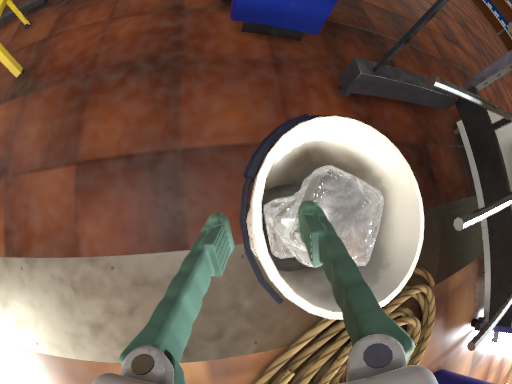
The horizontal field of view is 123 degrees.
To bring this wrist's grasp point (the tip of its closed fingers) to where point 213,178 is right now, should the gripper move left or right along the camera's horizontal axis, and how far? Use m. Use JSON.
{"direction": "left", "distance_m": 0.103}

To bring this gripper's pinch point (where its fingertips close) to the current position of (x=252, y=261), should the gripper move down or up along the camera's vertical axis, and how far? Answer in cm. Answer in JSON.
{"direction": "down", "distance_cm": 5.4}

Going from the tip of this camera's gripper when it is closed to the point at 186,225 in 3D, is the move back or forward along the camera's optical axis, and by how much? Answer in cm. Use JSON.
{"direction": "forward", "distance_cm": 32.8}

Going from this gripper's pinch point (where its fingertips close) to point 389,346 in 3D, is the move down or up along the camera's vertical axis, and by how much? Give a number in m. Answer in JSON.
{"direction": "down", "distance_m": 0.021}

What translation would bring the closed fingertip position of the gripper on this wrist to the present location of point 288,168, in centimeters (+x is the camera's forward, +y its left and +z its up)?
(28.1, -5.6, 7.2)

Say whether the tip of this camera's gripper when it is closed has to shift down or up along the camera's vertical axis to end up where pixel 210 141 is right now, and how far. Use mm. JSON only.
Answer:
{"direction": "up", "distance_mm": 147}

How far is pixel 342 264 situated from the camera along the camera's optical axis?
0.102 meters

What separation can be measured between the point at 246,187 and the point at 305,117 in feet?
0.425

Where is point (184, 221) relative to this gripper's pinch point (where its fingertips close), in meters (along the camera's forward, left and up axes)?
(0.329, 0.163, -0.038)

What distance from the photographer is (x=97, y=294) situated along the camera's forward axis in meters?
0.426

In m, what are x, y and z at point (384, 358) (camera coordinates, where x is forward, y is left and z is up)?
(0.050, -0.038, -0.049)

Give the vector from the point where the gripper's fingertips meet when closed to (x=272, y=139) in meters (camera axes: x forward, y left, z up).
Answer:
(0.120, -0.014, 0.093)

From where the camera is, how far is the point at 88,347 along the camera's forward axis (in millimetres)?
387

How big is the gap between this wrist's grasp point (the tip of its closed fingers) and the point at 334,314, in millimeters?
173

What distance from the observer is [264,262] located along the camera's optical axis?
0.253 meters

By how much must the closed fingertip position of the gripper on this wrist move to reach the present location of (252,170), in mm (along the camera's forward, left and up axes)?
(107, 11, 52)

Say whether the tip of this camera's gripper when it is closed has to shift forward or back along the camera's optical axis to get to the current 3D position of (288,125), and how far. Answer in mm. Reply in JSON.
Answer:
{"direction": "forward", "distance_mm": 129}

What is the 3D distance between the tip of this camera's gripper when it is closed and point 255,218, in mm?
87

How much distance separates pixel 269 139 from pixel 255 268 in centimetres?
15.8
